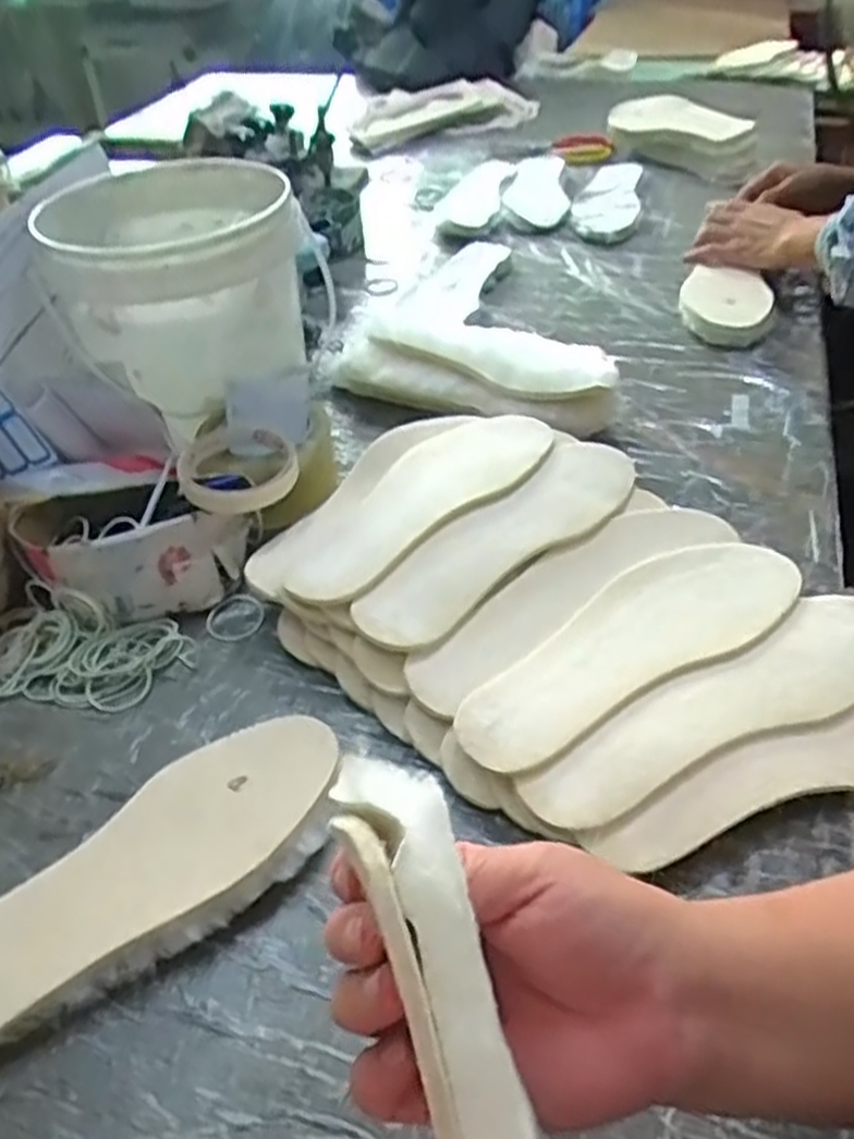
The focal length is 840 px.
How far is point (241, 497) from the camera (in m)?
0.610
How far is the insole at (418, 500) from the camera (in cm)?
61.6
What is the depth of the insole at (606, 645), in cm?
52.3
